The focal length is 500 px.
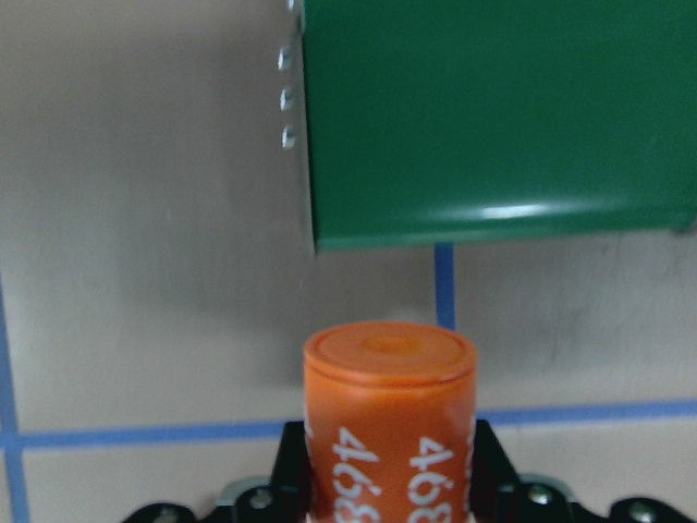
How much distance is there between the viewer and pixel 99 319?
267mm

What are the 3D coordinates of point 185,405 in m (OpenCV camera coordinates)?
(-0.091, 0.078, 0.272)

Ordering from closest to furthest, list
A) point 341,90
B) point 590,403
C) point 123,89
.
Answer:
point 341,90, point 123,89, point 590,403

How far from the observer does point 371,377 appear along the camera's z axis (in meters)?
0.113

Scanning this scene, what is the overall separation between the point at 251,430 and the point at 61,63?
0.700 ft

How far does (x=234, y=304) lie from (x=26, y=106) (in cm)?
14.5

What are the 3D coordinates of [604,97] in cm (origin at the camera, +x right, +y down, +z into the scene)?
(9.3, -6.1, 18.6)

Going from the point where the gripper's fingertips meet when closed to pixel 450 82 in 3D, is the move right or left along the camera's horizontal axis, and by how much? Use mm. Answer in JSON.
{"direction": "right", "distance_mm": 24}

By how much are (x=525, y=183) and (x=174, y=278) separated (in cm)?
18.0

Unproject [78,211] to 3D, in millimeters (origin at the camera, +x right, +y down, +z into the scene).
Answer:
(-142, -25, 260)

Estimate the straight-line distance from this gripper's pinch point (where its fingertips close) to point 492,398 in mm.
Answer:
132

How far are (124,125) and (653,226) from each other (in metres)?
0.247

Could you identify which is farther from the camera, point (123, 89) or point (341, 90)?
point (123, 89)

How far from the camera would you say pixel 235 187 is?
26.0 cm

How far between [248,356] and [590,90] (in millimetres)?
202

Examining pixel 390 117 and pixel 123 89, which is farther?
pixel 123 89

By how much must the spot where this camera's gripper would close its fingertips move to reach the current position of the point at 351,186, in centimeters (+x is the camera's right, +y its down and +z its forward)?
(-1.3, -8.6, 2.9)

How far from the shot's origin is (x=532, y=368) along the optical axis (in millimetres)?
273

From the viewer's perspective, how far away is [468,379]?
0.407ft

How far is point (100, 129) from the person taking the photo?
0.840 feet

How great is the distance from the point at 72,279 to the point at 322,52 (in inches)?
7.10

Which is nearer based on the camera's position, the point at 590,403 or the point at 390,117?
the point at 390,117

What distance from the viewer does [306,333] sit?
269mm

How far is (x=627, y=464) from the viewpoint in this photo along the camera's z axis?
0.280 m

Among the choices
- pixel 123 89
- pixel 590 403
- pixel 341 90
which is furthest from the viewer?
pixel 590 403

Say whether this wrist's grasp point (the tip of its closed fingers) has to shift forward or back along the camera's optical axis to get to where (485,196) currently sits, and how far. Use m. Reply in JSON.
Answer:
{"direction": "forward", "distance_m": 0.031}

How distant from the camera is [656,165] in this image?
18.9 centimetres
